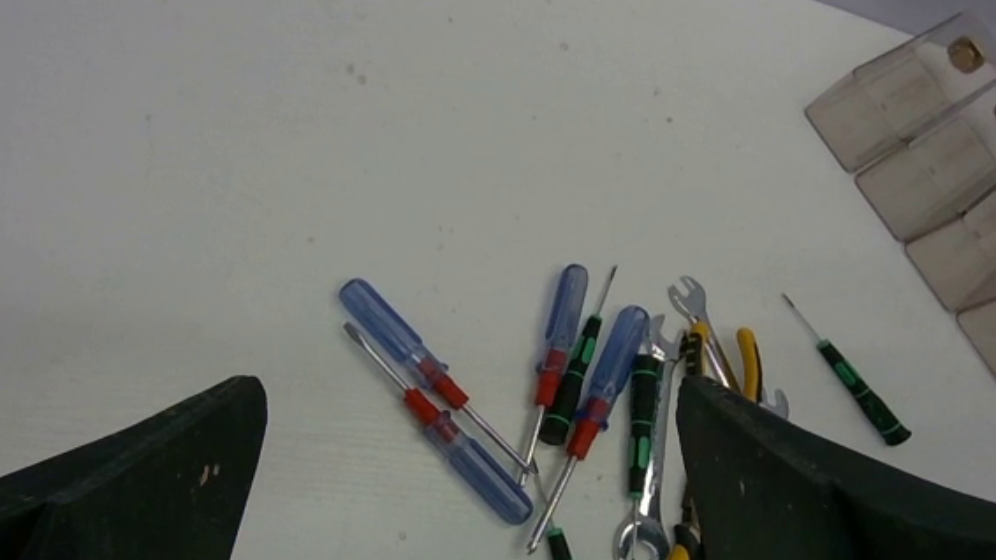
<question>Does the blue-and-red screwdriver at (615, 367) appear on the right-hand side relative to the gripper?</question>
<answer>yes</answer>
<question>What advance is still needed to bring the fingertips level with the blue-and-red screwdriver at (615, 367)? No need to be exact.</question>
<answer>18 centimetres</answer>
